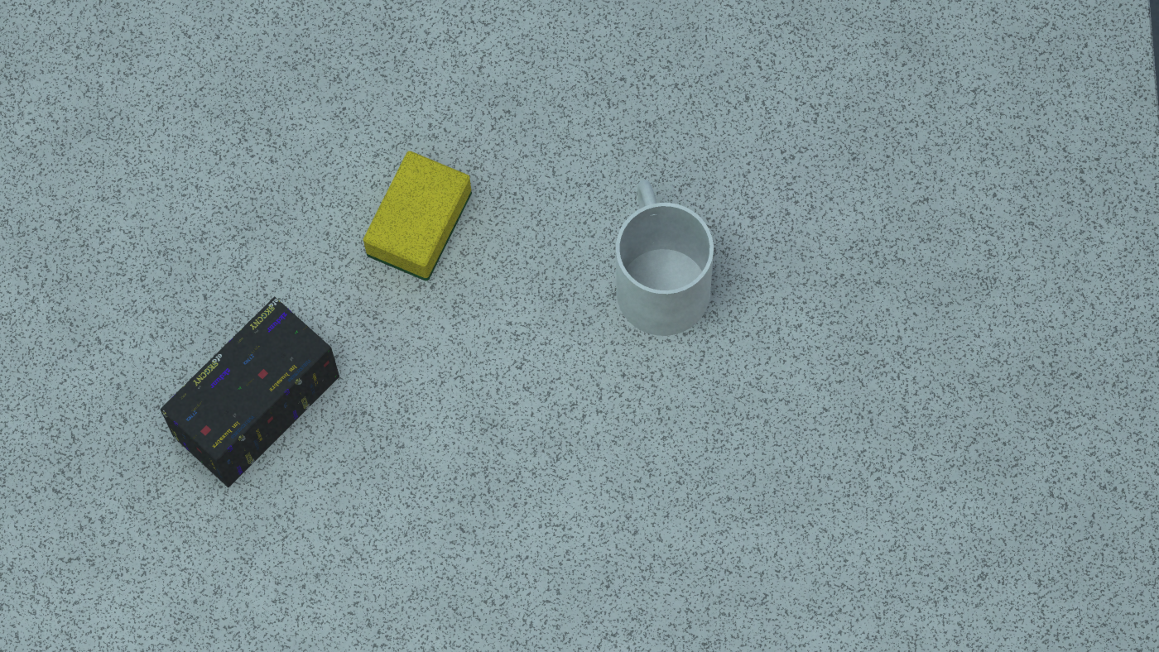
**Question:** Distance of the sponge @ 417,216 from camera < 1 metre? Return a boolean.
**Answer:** False

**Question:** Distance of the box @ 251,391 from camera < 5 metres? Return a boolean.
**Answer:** True

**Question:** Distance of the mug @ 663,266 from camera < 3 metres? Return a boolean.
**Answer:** True

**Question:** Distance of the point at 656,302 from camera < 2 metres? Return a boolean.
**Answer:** False

